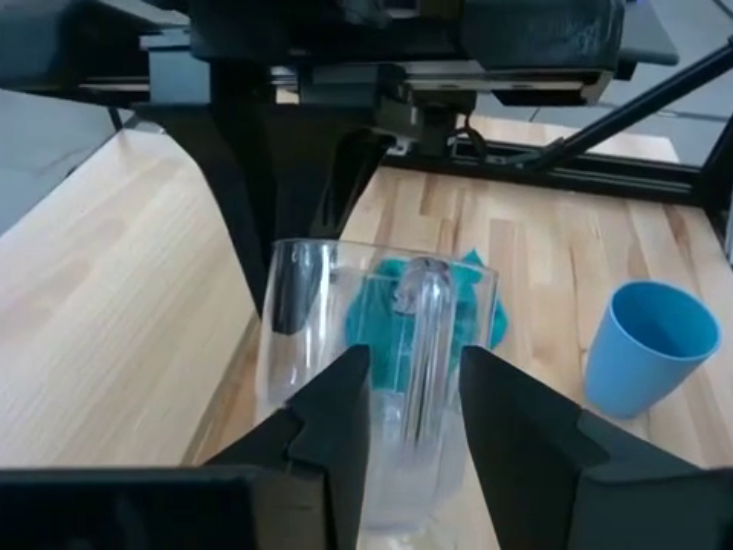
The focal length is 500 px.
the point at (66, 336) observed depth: 12 inches
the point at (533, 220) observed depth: 24 inches
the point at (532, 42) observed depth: 4 inches
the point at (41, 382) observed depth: 11 inches
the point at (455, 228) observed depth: 24 inches
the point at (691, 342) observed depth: 15 inches
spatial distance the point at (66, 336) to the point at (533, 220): 20 inches
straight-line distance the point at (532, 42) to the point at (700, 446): 17 inches
